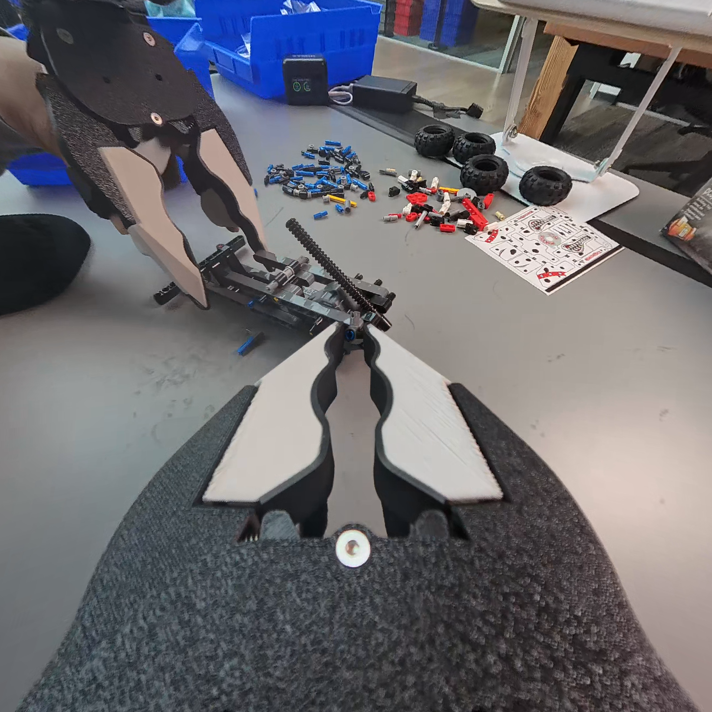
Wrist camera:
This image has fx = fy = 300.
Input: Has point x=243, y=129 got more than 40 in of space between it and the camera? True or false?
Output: False
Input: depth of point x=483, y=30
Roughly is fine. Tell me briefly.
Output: About 144 in.
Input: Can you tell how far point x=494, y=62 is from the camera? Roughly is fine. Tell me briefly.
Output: Approximately 129 in.
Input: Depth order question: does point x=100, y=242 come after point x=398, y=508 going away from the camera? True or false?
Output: True
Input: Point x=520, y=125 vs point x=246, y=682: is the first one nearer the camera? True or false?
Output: False
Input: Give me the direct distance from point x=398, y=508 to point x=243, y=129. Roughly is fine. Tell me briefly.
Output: Roughly 23 in in a straight line.
